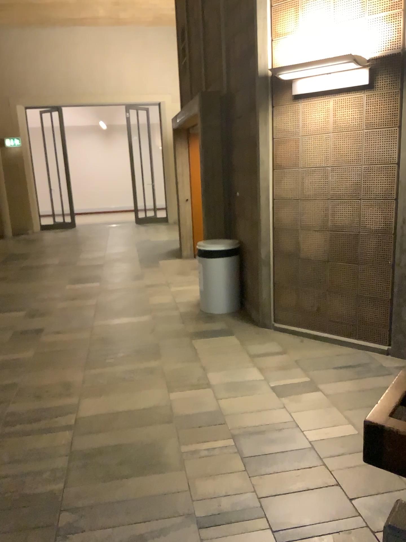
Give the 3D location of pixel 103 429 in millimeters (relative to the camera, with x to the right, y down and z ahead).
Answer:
(-586, 979, 2699)

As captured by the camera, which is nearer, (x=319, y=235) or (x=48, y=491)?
(x=48, y=491)

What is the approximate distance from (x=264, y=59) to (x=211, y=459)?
3.04 metres

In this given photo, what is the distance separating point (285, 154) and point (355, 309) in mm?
1389

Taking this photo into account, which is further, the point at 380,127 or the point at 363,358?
the point at 363,358

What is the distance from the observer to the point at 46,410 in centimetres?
294

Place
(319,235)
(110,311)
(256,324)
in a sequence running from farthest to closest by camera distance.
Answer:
(110,311)
(256,324)
(319,235)

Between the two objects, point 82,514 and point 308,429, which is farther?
point 308,429

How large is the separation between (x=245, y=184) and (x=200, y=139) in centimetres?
82

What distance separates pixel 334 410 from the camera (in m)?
2.79

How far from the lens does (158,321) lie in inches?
178

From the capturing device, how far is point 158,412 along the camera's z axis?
2.87 meters

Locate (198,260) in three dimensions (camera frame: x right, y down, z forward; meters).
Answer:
(-0.03, -0.05, 4.70)

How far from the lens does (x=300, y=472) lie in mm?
2262

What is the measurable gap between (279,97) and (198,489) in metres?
2.95

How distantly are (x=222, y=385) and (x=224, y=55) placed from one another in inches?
129

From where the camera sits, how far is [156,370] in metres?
3.46

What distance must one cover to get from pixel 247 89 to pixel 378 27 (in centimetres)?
136

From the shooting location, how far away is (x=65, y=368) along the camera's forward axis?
355cm

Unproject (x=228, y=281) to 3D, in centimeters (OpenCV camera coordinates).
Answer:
(27, 17, 468)

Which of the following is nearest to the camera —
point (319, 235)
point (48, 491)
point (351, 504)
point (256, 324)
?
point (351, 504)

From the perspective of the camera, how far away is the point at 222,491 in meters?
2.16

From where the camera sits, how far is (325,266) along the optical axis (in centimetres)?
376
